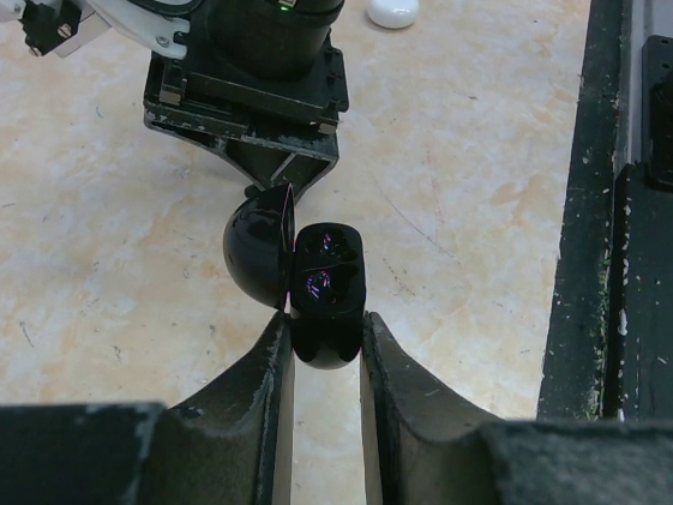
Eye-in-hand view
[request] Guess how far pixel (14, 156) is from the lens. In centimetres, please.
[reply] 33.9 centimetres
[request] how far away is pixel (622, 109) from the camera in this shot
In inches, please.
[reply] 16.2 inches
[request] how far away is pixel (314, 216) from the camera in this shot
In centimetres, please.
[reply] 32.2 centimetres
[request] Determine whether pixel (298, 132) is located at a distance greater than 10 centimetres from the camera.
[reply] Yep
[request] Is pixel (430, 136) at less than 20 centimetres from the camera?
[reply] Nope
